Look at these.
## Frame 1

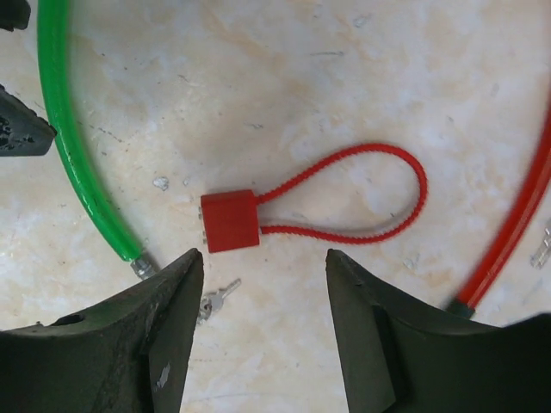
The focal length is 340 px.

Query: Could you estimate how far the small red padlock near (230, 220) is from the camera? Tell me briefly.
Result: About 190 mm from the camera.
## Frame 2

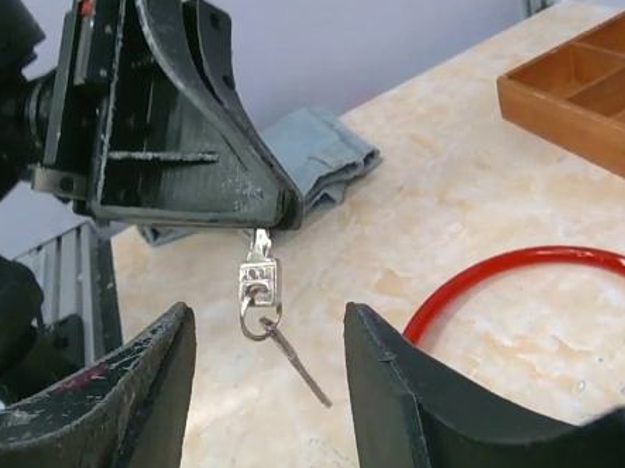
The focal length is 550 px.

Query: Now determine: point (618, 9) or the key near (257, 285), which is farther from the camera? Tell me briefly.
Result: Probably point (618, 9).
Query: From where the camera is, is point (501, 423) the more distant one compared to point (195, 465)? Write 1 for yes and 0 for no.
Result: 0
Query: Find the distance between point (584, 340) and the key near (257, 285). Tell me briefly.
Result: Looks like 275 mm.
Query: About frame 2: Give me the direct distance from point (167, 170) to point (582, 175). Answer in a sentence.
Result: It comes to 407 mm.
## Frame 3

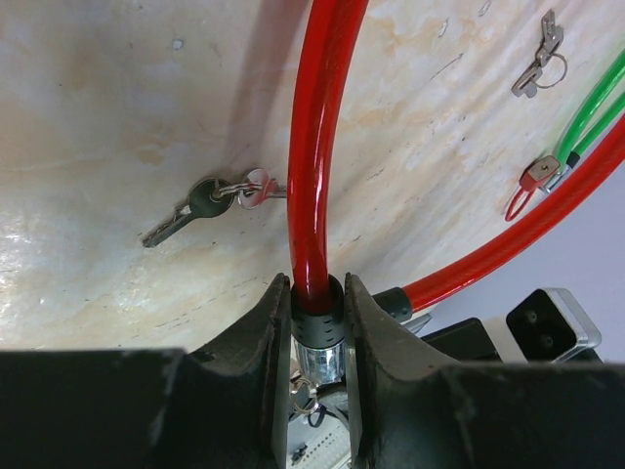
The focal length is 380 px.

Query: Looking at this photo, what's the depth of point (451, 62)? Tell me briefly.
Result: About 160 mm.
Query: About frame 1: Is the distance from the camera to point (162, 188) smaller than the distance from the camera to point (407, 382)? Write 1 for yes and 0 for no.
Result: 0
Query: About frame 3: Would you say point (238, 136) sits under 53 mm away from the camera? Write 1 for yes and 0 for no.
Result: 0
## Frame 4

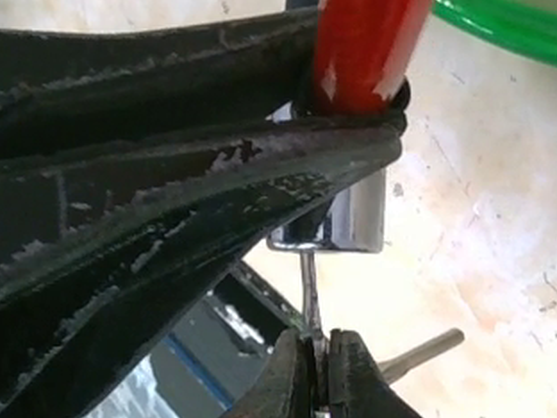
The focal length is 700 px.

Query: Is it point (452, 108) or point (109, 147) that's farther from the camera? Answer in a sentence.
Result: Point (452, 108) lies farther out.
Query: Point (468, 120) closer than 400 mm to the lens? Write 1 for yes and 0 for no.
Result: 1
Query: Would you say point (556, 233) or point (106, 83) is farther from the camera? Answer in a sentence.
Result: That would be point (556, 233).
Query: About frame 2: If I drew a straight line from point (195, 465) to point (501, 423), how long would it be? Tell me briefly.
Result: 369 mm or so.
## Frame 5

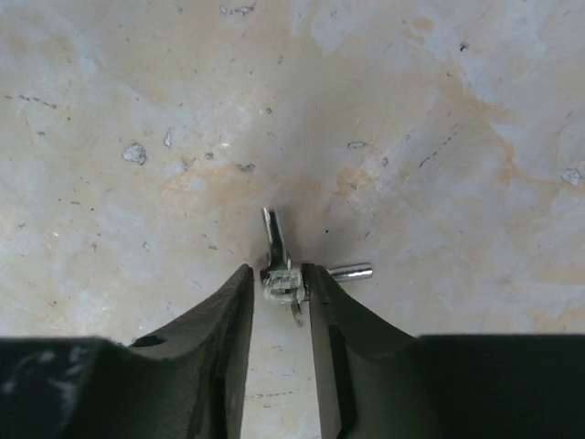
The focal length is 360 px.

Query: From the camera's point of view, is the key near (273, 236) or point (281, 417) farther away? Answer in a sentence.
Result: Point (281, 417) is further.
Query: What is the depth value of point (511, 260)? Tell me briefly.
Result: Close to 151 mm.
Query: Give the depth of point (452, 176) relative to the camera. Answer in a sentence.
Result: Point (452, 176) sits about 139 mm away.
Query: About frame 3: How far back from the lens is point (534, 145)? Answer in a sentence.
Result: It's roughly 360 mm from the lens.
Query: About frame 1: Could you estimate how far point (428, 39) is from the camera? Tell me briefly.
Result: Somewhere near 187 mm.
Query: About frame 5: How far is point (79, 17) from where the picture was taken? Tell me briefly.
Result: Somewhere near 121 mm.
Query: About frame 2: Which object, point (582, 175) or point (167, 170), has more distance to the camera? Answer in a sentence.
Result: Point (582, 175), it's more distant.
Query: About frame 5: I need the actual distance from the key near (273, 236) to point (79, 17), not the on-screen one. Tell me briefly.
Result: approx 104 mm
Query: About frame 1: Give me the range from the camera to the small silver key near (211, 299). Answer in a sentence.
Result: I'd say 227 mm.
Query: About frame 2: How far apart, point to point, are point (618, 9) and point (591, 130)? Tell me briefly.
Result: Best guess: 336 mm.
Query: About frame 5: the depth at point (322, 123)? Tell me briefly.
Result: Somewhere near 133 mm.
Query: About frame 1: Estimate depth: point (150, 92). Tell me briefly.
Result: Depth: 185 mm.
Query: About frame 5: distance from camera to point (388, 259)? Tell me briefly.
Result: Close to 152 mm.
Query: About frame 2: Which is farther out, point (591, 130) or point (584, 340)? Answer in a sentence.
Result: Point (591, 130) lies farther out.
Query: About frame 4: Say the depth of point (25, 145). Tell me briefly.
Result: Somewhere near 87 mm.
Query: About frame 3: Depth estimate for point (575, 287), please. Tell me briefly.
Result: 662 mm or so.
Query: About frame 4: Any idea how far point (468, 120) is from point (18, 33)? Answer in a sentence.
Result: The distance is about 137 mm.
